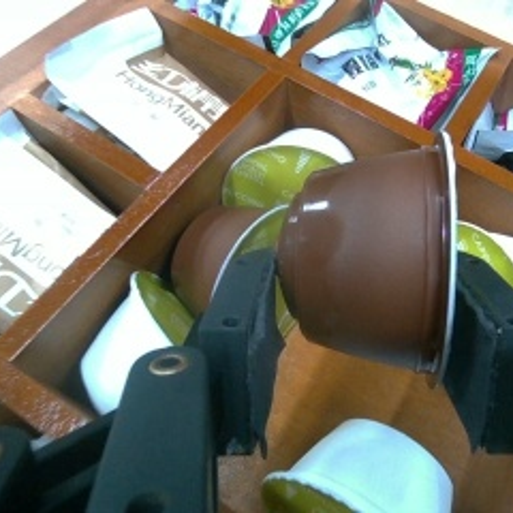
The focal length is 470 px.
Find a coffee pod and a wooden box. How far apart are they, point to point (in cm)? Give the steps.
Coffee pod: at (150, 321), depth: about 11.5 cm
Wooden box: at (16, 387), depth: about 10.6 cm
Gap in the image plane: about 3.2 cm
Depth gap = 11.5 - 10.6 = 0.9 cm
Total distance = sqrt(gap in the image plane^2 + depth gap^2) = sqrt(3.2^2 + 0.9^2) = 3.3 cm
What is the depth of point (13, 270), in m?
0.14
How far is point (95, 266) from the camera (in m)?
0.12
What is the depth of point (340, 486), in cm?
10.3
